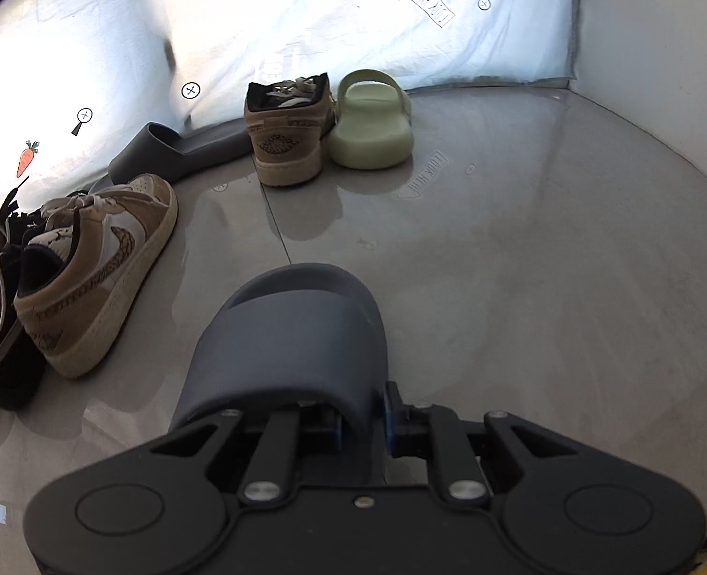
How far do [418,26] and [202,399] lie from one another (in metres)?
0.65

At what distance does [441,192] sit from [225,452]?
1.053ft

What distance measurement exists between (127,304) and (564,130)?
649mm

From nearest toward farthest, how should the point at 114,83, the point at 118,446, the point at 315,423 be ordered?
the point at 315,423, the point at 118,446, the point at 114,83

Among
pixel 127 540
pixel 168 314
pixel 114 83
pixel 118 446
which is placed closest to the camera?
pixel 127 540

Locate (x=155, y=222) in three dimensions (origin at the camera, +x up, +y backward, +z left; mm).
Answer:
(65, -299, 193)

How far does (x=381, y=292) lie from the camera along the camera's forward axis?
0.25 m

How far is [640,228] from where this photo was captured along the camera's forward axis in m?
0.29

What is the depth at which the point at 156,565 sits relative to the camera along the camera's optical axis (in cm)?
3.5

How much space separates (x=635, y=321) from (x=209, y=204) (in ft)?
1.42

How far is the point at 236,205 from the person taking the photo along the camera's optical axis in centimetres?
35.4

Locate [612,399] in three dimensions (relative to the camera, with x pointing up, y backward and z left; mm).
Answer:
(-72, -176, -170)

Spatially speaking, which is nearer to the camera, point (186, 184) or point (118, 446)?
point (118, 446)

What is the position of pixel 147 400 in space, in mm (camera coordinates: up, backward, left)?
(-76, -204, 144)

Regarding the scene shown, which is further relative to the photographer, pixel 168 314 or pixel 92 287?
pixel 168 314

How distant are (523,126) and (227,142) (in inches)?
17.49

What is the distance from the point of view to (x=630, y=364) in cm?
18.9

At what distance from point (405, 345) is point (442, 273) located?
72mm

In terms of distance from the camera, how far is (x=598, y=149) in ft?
1.39

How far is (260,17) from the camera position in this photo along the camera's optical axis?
0.41 meters

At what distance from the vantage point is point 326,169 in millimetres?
384

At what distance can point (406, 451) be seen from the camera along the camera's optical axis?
0.10 metres

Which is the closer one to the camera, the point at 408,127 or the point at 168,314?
the point at 168,314
